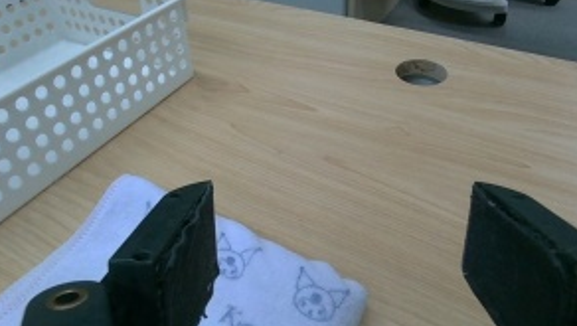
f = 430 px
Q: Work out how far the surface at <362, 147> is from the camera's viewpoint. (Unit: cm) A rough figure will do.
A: About 34 cm.
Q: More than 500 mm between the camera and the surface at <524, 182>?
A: no
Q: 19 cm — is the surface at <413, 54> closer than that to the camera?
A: no
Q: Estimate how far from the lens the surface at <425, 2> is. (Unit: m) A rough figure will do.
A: The surface at <425, 2> sits about 1.92 m away.
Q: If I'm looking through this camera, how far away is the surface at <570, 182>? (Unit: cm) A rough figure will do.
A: Looks like 30 cm.
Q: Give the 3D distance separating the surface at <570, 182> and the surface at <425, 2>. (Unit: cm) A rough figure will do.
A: ~182 cm
